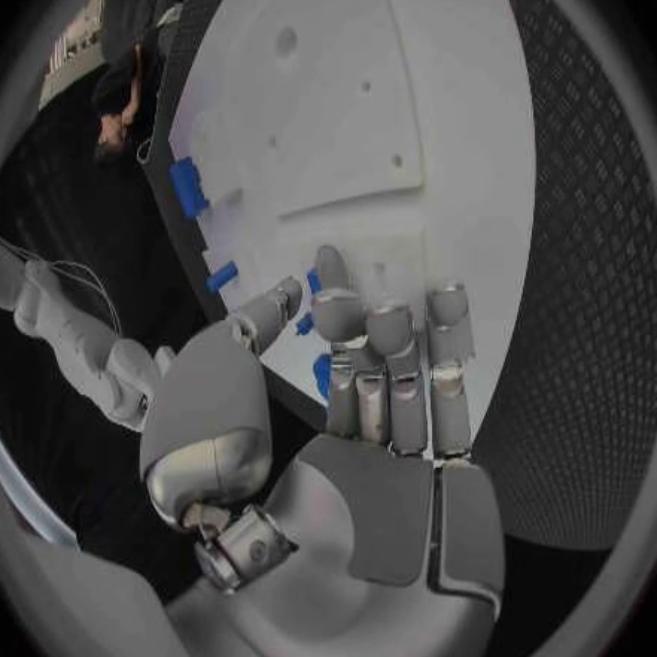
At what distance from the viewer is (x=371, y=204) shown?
0.103 m

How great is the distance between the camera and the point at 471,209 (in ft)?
0.242

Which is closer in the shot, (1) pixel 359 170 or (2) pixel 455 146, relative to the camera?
(2) pixel 455 146

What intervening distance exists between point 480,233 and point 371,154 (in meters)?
0.060

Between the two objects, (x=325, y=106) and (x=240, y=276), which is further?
(x=240, y=276)

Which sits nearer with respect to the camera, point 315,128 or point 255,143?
point 315,128

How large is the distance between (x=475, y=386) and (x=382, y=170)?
12.7 cm

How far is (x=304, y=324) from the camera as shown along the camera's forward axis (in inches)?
7.32

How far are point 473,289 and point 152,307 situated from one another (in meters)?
0.741

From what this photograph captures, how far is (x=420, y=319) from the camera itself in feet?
0.369

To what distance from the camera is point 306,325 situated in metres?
0.186

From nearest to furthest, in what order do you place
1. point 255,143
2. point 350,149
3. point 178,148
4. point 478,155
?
1. point 478,155
2. point 350,149
3. point 255,143
4. point 178,148

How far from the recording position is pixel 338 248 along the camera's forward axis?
122 mm

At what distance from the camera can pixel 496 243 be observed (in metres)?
0.073

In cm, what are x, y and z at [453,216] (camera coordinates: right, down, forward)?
(6.0, -4.2, 8.1)

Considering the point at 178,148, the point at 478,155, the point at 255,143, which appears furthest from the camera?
the point at 178,148

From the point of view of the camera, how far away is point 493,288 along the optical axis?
8.3 centimetres

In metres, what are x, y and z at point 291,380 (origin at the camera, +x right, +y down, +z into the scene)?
(-0.062, 0.070, 0.335)

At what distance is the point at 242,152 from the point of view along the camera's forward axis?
13.7 centimetres

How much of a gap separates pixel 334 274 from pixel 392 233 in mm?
38

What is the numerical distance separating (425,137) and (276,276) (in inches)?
6.17

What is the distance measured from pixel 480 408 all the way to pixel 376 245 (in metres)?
0.127

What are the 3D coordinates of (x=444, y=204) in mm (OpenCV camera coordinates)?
(55, -47, 80)
